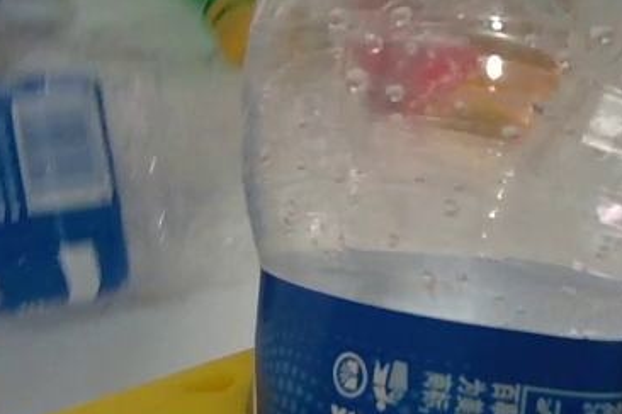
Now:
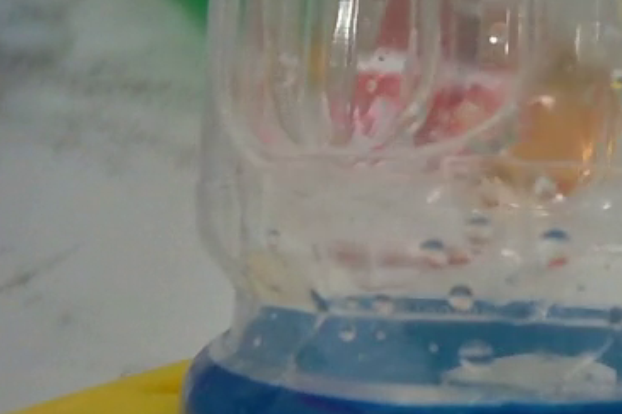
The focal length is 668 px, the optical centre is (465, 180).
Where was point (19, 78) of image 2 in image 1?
[26, 46]
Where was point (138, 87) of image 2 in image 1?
[132, 54]
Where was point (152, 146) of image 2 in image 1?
[143, 106]
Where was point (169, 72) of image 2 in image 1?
[160, 41]
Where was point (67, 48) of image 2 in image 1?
[69, 20]
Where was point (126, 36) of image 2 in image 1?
[122, 10]
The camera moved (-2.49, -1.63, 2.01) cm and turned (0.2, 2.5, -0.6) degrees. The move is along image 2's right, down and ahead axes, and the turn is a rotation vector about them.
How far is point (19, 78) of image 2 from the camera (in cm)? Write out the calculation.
In image 1: (26, 46)
Lens distortion: small
Without the rotation = (26, 46) rotated by (-0.2, -2.5, 0.6) degrees = (-15, 40)
Parallax in y = 40 - 78 = -38 px
Pixels from centre = 40 - 180 = -140 px
Depth = (focal length * move down - pixels from centre * move ahead) / parallax = (668 * (-1.63) - (-140) * 2.01) / (-38) = (-1088.84 - (-281.4)) / (-38) = -807.44 / (-38) = 21.2 cm
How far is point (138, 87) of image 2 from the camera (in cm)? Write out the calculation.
In image 1: (132, 54)
Lens distortion: small
Without the rotation = (132, 54) rotated by (-0.2, -2.5, 0.6) degrees = (96, 50)
Parallax in x = 96 - 138 = -42 px
Pixels from centre = 96 - 465 = -369 px
Depth = (focal length * move right - pixels from centre * move ahead) / parallax = (668 * (-2.49) - (-369) * 2.01) / (-42) = (-1663.32 - (-741.69)) / (-42) = -921.63 / (-42) = 21.9 cm
